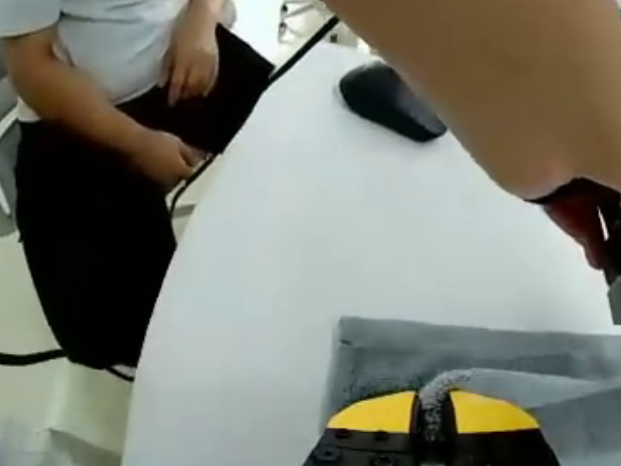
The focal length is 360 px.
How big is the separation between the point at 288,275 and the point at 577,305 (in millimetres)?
193

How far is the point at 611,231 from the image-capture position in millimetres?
108

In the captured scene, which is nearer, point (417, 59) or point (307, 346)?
point (417, 59)

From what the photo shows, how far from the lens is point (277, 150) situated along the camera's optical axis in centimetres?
24.8

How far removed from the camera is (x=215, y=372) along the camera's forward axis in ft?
0.522

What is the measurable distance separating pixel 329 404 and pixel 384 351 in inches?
1.54

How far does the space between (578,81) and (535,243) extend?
20.4cm

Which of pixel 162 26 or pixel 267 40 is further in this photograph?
pixel 267 40

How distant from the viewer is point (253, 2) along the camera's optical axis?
2.178 metres

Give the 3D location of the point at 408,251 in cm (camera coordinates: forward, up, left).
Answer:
(21.0, -1.1, -5.8)

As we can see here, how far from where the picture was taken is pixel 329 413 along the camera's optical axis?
5.97 inches

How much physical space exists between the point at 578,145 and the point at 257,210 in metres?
0.177

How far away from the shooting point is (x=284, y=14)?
2.005 meters

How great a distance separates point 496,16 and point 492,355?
0.569ft

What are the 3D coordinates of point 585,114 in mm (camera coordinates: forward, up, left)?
(60, 27, -59)

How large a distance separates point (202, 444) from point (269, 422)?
3.4 cm

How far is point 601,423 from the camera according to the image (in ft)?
0.437

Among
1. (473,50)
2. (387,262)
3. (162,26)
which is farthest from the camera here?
(162,26)

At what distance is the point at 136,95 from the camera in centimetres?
49.9

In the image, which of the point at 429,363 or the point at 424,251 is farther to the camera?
the point at 424,251

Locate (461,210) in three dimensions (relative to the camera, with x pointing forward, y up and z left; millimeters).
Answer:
(234, 16, -104)

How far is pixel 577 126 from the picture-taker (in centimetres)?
6.3

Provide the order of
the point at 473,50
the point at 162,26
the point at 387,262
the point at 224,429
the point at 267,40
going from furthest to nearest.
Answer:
the point at 267,40
the point at 162,26
the point at 387,262
the point at 224,429
the point at 473,50
